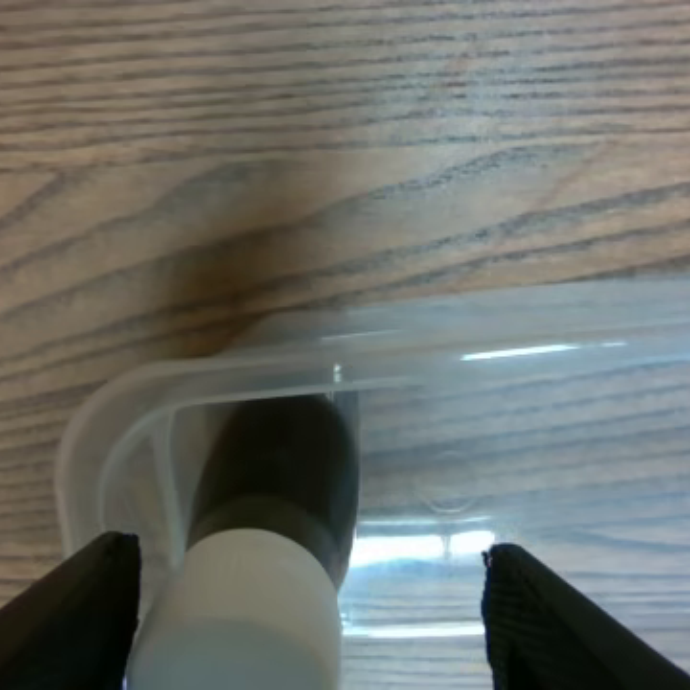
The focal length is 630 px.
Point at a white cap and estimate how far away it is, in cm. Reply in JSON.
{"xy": [240, 631], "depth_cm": 8.1}
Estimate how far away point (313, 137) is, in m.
0.177
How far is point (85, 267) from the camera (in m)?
0.187
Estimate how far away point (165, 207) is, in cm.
18.3
